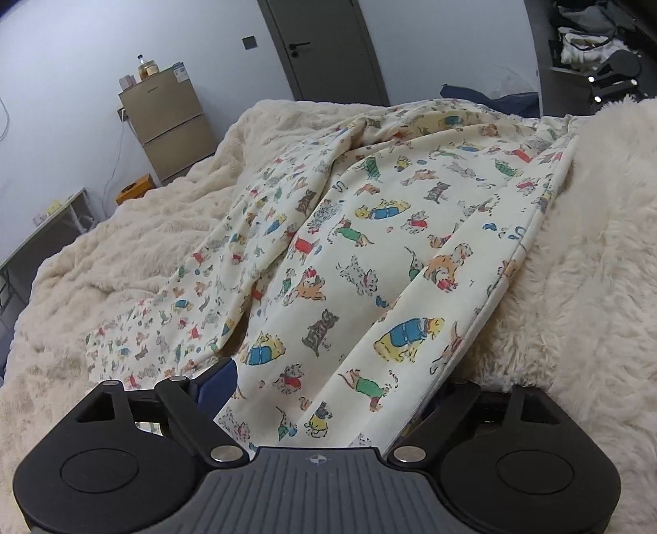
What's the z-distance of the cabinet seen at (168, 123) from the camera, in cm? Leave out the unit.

131

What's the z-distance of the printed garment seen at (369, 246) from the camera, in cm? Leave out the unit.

15

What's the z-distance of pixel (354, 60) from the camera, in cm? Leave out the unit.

198

